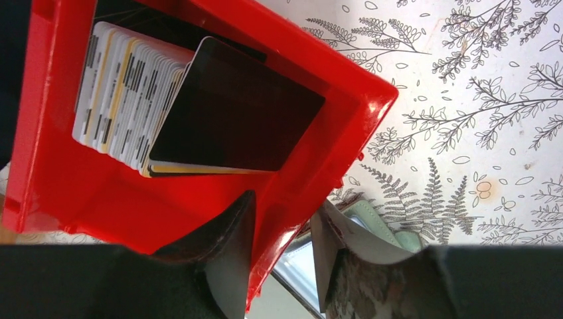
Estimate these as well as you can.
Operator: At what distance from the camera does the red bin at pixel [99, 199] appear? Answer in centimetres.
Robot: 18.8 cm
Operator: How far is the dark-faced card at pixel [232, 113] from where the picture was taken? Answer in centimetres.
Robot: 12.4 cm
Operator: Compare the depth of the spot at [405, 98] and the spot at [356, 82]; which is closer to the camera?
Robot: the spot at [356, 82]
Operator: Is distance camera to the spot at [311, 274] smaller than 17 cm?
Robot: no
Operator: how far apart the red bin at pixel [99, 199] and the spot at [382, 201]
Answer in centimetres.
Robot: 19.0 cm
